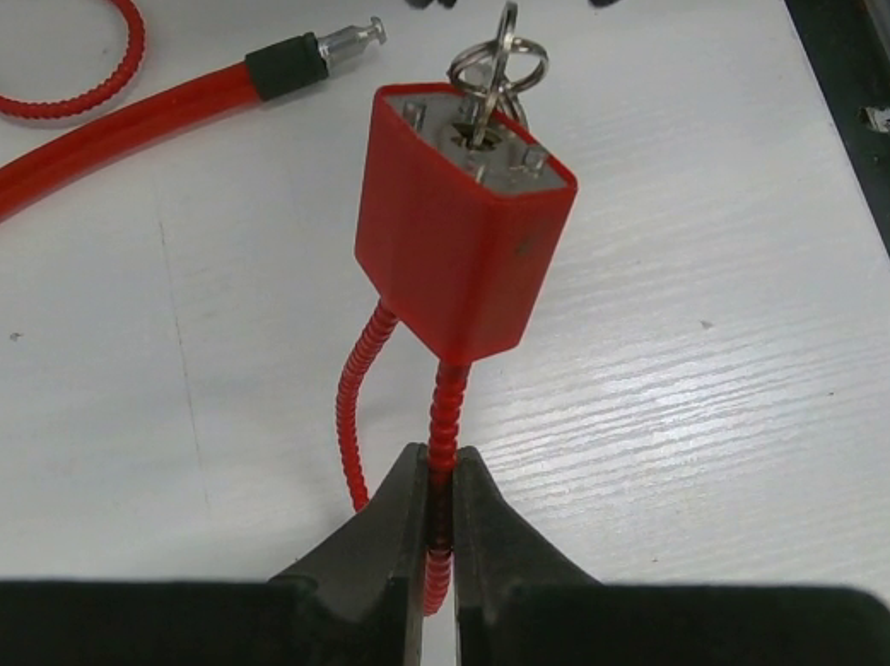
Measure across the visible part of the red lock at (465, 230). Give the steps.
Physical span ≈ 3.1 cm
Opposite edges: (362, 191), (549, 262)
Span in the image = √((549 - 362)² + (262 - 191)²) = 200 px
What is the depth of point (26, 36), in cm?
24.6
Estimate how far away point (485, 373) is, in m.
0.217
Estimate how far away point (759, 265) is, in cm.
22.3
